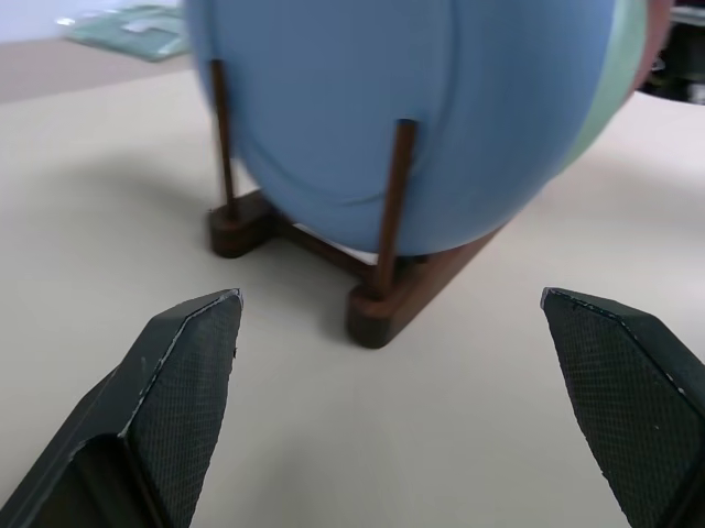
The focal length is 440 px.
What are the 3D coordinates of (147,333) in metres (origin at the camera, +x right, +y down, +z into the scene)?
(-0.034, 0.011, 0.072)

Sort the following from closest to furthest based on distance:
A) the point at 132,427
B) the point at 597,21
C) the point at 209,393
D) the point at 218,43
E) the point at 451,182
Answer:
the point at 132,427
the point at 209,393
the point at 597,21
the point at 451,182
the point at 218,43

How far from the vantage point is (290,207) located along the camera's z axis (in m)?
0.213

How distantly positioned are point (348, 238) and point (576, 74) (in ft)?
0.359

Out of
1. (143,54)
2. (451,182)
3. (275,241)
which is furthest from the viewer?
(143,54)

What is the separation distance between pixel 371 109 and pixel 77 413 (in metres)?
0.131

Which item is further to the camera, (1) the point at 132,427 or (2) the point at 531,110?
(2) the point at 531,110

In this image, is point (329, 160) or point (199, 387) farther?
point (329, 160)

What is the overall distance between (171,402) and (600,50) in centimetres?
14.7

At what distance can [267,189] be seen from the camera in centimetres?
21.8

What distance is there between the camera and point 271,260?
0.238 meters

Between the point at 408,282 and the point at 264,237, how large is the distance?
90mm

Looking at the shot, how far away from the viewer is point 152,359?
0.066 meters

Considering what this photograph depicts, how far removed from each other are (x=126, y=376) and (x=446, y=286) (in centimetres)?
19.0

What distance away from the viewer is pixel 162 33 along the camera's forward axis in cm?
57.8

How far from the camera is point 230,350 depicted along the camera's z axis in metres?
0.095

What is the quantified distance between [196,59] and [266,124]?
47 millimetres

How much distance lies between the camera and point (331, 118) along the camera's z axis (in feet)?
0.554

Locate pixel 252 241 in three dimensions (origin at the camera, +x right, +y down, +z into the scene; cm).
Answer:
(-5.5, -1.4, 24.0)

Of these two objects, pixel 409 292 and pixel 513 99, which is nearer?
pixel 513 99

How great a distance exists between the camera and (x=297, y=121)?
0.592 ft

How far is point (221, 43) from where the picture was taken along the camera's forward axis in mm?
184

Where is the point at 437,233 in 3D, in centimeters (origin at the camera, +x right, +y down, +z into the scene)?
(3.4, -1.3, 17.2)
